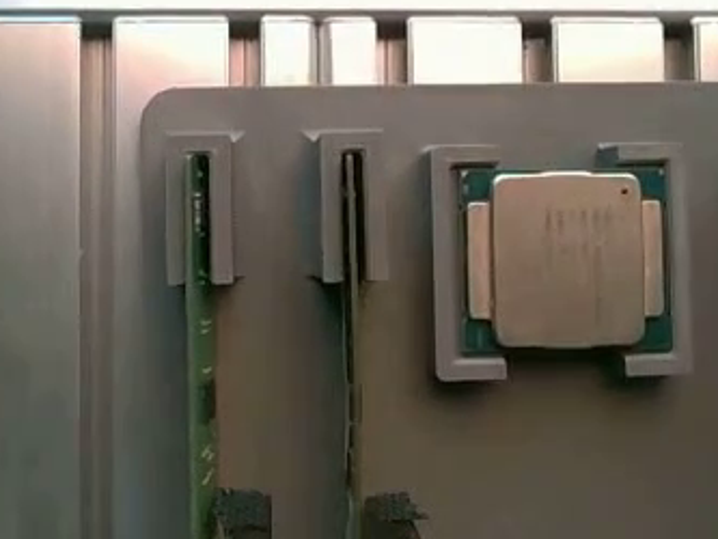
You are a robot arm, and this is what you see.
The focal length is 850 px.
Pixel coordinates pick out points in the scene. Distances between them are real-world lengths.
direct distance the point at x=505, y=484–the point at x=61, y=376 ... 119 millimeters.
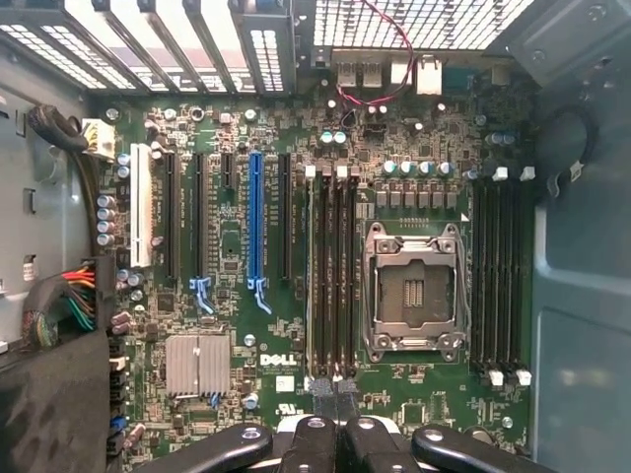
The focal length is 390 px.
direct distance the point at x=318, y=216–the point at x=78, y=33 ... 176 millimeters.
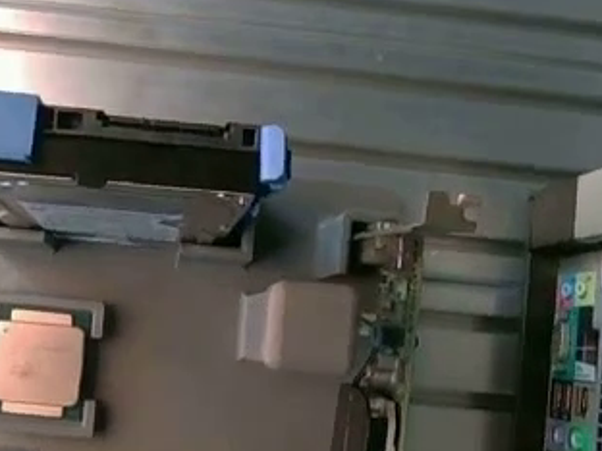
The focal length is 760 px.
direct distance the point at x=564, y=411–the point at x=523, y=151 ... 136 millimeters.
